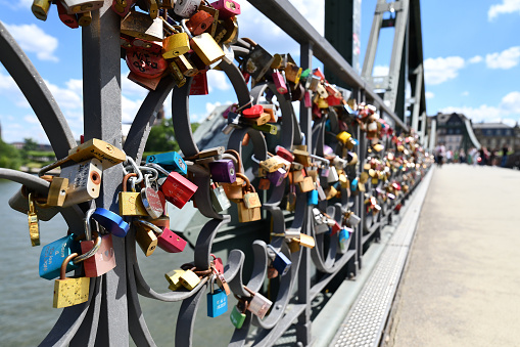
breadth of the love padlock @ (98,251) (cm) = 3.6
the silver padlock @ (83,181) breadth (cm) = 5.6
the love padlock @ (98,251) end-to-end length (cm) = 7.1
